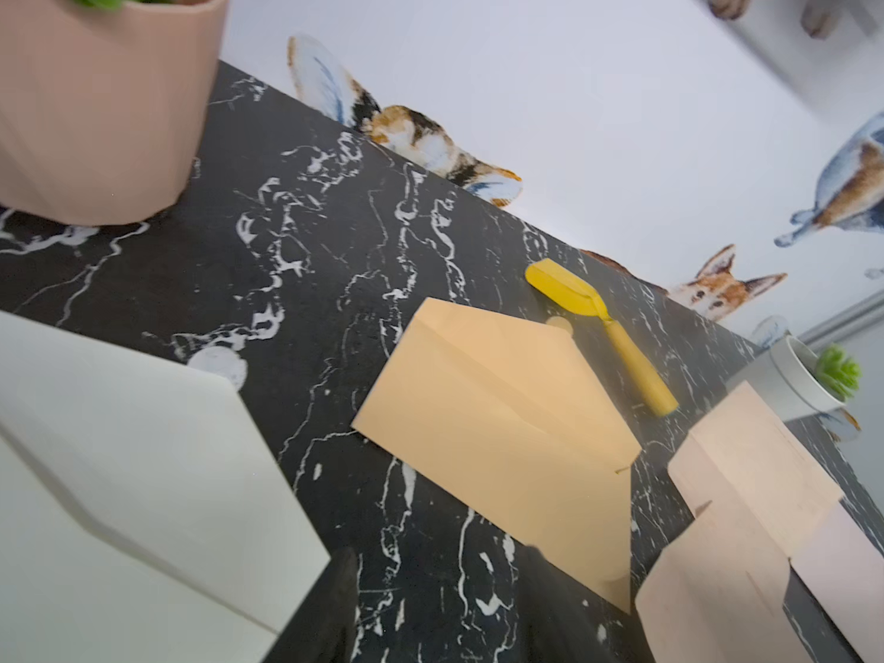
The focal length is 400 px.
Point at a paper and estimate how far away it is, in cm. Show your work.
Location: (489, 406)
Edge pixels: (400, 341), (629, 495)
Apparent size = sqrt((629 - 400)^2 + (495 - 341)^2) = 276 px
Actual size ≈ 21.9 cm
Depth = focal length * actual size / apparent size = 400 * 21.9 / 276 = 31.7 cm
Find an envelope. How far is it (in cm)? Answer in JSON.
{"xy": [730, 655], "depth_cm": 28.6}
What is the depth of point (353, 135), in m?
0.420
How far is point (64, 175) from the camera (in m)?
0.190
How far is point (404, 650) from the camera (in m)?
0.190
